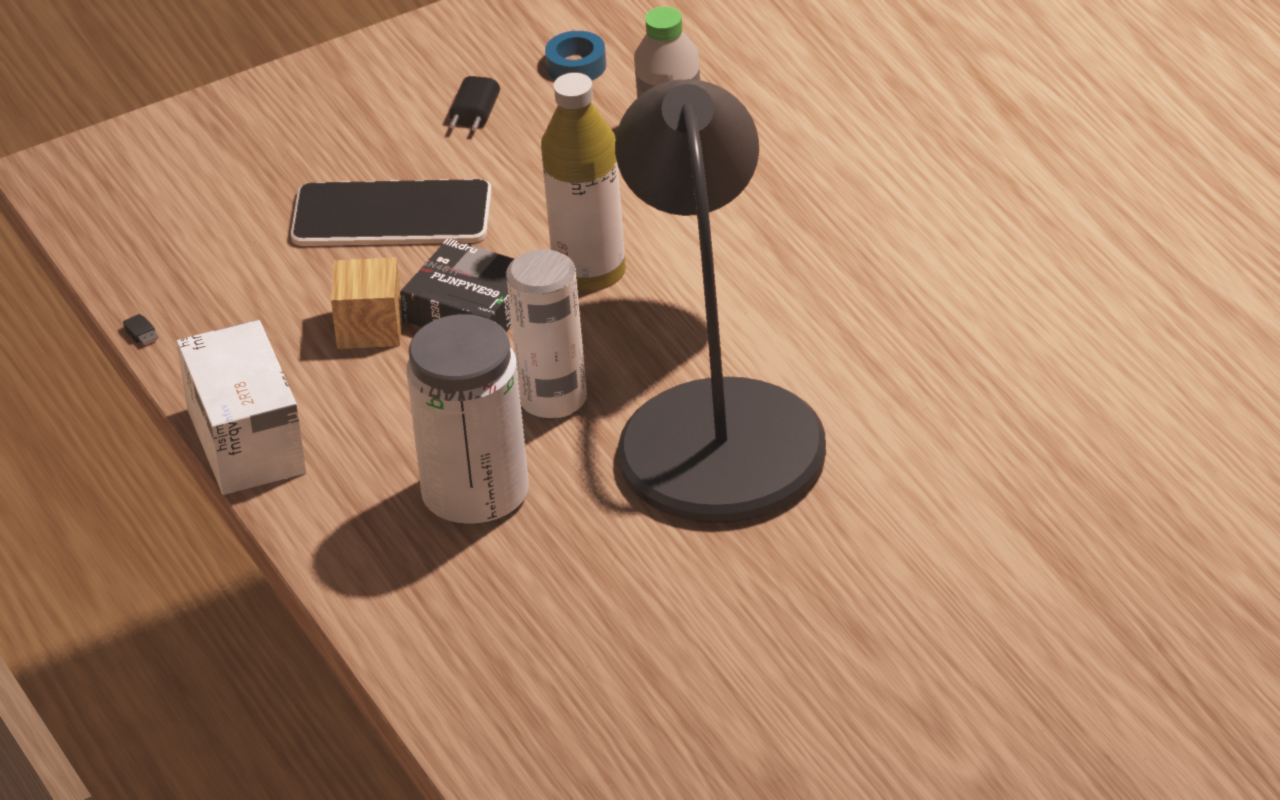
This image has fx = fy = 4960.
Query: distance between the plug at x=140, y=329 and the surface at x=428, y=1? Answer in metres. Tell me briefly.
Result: ~1.89 m
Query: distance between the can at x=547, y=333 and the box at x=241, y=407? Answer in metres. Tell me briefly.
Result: ~0.24 m
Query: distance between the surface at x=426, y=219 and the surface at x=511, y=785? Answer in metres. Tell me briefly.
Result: ~0.66 m
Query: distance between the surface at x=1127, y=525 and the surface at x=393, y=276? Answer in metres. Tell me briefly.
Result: ~0.63 m
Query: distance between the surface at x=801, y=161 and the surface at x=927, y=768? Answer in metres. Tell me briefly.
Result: ~0.72 m
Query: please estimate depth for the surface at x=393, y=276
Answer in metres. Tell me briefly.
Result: Roughly 3.94 m.
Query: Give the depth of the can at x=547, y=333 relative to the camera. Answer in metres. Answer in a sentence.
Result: It's about 3.81 m away.
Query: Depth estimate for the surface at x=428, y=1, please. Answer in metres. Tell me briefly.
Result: Maybe 5.81 m.
